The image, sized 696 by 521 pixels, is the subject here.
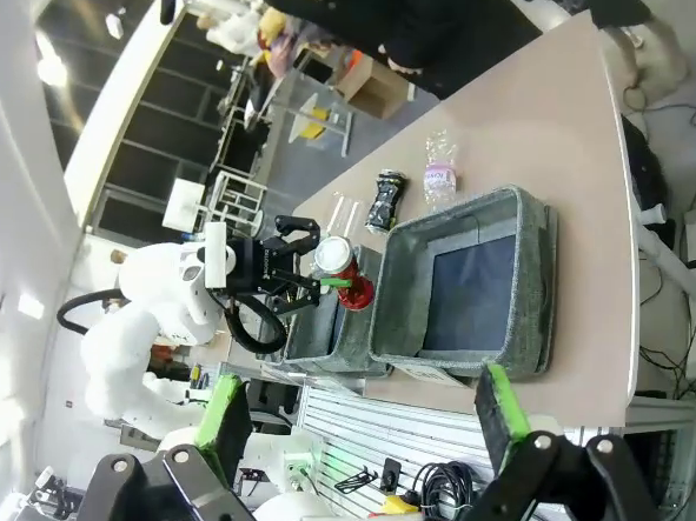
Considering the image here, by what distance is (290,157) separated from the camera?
4.797m

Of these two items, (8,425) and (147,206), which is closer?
(8,425)

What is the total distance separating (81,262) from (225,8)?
3.979m

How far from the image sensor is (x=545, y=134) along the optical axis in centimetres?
55.7

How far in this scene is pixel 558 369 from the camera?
447 millimetres

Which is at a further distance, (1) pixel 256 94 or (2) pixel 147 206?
(2) pixel 147 206

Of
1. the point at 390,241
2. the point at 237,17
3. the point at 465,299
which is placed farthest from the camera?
the point at 237,17

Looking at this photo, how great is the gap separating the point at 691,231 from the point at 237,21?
4.674 m

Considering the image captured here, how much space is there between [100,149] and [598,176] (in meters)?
6.243

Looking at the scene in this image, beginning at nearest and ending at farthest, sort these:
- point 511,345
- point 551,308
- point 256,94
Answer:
point 511,345 → point 551,308 → point 256,94

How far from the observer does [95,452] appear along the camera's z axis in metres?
4.799

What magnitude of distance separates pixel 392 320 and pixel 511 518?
0.623 meters

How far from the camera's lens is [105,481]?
8.0 cm

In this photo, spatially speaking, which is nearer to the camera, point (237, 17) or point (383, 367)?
point (383, 367)

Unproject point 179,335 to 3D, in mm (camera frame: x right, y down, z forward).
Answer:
(-263, 117, 628)

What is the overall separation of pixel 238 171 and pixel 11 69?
3.862 metres

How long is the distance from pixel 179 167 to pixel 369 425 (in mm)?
5890

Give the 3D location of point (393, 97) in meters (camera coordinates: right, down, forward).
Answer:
(0.295, -1.057, 2.623)

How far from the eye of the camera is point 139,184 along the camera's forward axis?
570.7 centimetres

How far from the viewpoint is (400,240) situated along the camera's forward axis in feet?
2.329

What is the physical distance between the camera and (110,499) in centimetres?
7.5

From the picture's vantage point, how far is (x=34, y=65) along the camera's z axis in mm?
2211

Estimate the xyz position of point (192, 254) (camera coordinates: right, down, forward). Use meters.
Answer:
(-0.215, -0.008, 0.567)
